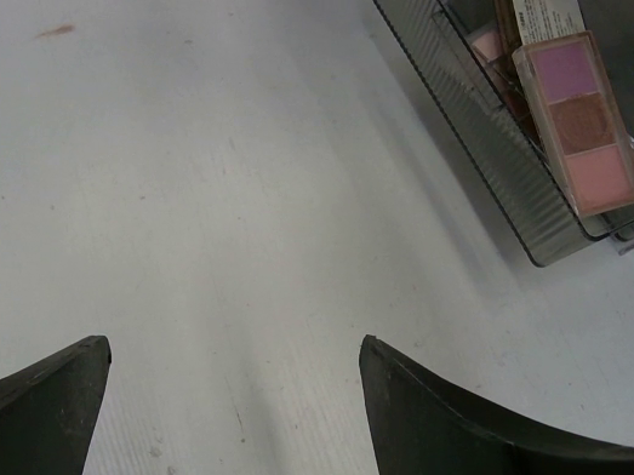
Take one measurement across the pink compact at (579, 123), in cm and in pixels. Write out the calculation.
True size: about 10.6 cm
Endpoints: (550, 40), (609, 209)
Size in pixels = sqrt((609 - 550)^2 + (209 - 40)^2) = 179 px
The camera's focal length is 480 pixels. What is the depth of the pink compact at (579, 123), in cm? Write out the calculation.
Distance = focal length * true size / size in pixels = 480 * 10.6 / 179 = 28.4 cm
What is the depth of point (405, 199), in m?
0.35
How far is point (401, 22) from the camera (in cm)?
32.2
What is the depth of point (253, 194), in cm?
34.7
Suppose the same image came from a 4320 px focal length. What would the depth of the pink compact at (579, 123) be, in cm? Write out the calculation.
Distance = focal length * true size / size in pixels = 4320 * 10.6 / 179 = 255.8 cm
